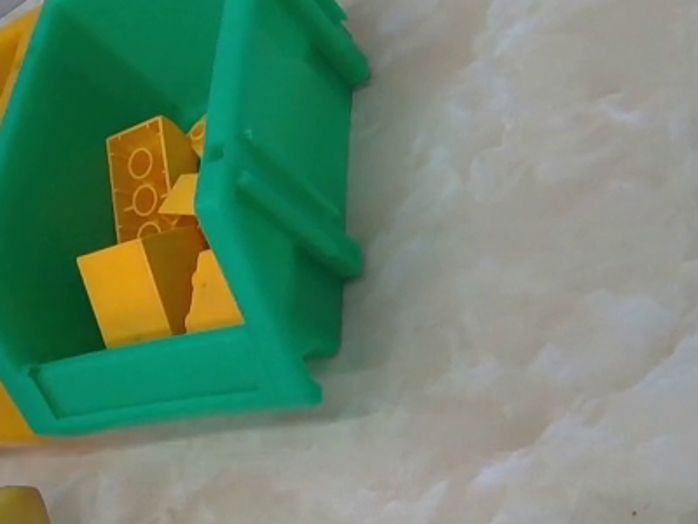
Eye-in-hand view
(1) how far between the green container seen at <157, 381> and the spot at pixel <201, 458>
I need it in cm. Digits only.
Solution: 4.4
(2) the depth at the green container seen at <157, 381>? I need it in cm. Digits only.
Solution: 22.3
(3) The spot at pixel <517, 201> or the spot at pixel <356, 135>, which one's closer?
Solution: spot at pixel <517, 201>
(4) the spot at pixel <402, 16> vs the spot at pixel <341, 358>, which is further away
Solution: spot at pixel <402, 16>
(5) Distance of the spot at pixel <356, 135> relative to the spot at pixel <402, 16>? I need it in cm. Digits only.
Solution: 6.0
